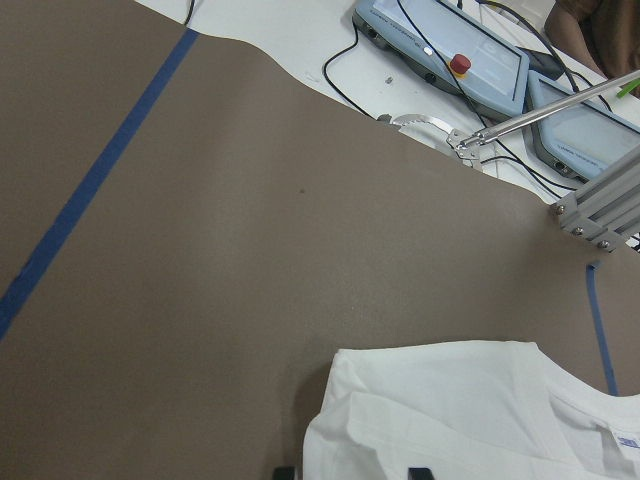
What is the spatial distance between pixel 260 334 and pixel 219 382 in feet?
0.116

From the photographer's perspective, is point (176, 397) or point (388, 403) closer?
point (176, 397)

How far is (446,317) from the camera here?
12.75 inches

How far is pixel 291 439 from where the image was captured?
236 mm

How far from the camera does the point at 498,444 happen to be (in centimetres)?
27.8

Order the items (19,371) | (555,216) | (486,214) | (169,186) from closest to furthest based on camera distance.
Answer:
(19,371), (169,186), (486,214), (555,216)

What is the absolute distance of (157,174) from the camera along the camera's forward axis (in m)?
0.286

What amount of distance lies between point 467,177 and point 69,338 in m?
0.343

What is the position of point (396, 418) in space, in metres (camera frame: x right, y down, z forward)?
(0.040, 0.093, 0.247)

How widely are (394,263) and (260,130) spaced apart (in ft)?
0.454

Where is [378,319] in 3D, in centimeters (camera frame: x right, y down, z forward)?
(3.7, 4.9, 29.9)

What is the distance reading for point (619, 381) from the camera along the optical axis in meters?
0.365

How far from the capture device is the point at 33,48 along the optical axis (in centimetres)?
29.7

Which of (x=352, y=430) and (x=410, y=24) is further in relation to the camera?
(x=410, y=24)

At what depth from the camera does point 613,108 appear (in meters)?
0.981

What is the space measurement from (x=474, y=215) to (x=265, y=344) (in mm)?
230

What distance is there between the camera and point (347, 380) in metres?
0.257

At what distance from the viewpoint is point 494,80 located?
729 mm

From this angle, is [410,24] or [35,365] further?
[410,24]

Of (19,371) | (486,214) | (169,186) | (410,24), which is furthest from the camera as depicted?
(410,24)

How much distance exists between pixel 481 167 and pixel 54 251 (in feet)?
1.741

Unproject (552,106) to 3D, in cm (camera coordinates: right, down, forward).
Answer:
(35.9, -21.1, 71.8)

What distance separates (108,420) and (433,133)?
536 mm
